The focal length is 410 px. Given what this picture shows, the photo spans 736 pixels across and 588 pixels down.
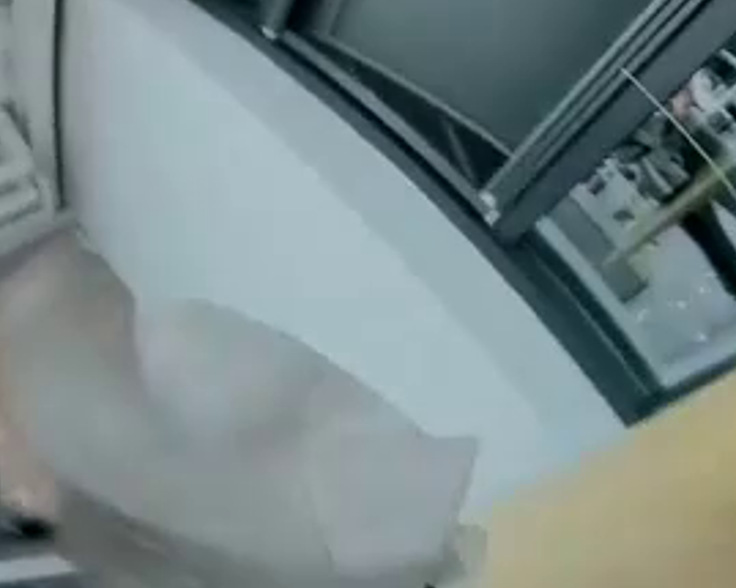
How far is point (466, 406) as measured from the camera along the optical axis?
80.3cm

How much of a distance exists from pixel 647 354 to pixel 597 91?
71.0 centimetres

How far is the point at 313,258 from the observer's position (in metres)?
0.917

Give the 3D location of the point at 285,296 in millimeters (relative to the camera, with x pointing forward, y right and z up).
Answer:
(1020, -202, -4)

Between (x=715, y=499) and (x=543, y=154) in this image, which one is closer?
(x=715, y=499)

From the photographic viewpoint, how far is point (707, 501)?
23.3cm

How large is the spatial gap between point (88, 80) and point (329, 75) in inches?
35.06

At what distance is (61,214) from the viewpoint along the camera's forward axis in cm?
174.7

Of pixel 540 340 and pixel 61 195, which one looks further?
pixel 61 195

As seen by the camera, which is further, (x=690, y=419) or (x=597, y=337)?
(x=597, y=337)

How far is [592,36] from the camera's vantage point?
87.2 cm

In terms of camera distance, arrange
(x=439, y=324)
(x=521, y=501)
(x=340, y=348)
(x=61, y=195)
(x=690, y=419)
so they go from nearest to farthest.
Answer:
(x=690, y=419) → (x=521, y=501) → (x=439, y=324) → (x=340, y=348) → (x=61, y=195)

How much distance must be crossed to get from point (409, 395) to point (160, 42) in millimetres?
1079

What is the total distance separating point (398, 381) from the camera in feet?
2.941

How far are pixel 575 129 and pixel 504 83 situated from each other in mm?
371

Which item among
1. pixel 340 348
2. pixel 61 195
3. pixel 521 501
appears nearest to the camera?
pixel 521 501

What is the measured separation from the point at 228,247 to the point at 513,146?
2.627ft

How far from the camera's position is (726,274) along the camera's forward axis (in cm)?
137.5

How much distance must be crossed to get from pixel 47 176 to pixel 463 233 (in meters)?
1.787

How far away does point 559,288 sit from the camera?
3.104 ft

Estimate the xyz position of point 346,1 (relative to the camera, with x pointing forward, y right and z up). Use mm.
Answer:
(1116, -59, 844)

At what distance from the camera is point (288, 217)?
916 millimetres

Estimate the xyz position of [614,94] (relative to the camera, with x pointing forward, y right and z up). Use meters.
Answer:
(0.683, 0.437, 0.376)
